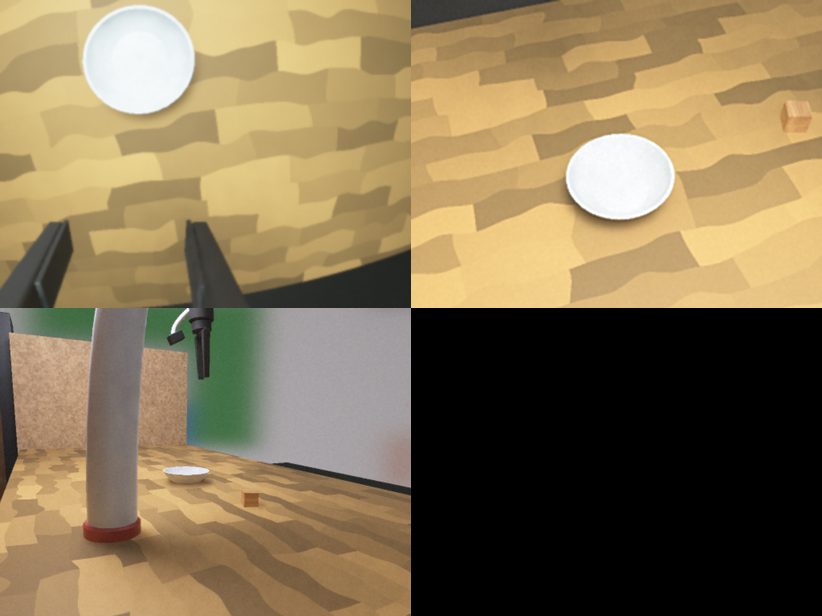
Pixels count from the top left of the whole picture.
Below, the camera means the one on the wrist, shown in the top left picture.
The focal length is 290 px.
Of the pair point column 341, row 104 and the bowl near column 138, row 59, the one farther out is point column 341, row 104.
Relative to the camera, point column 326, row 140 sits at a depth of 17 in.
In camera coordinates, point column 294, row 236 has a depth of 19 in.
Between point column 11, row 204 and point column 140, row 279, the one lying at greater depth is point column 140, row 279.
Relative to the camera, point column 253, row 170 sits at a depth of 17 in.
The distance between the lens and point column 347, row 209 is 19 in.
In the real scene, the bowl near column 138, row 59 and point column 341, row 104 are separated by 12 in, point to point.
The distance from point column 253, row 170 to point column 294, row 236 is 6 in.
